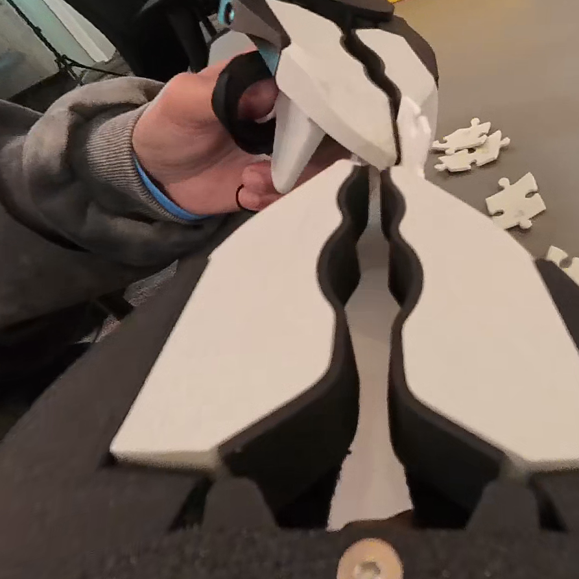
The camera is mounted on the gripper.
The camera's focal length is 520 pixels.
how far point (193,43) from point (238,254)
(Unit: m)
1.131 m
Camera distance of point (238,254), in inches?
3.9 in
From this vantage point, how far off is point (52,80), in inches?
176.1 in
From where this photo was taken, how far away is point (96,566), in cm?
6.2 cm
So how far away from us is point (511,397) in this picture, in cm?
6.9 cm
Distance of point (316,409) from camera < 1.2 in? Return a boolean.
False
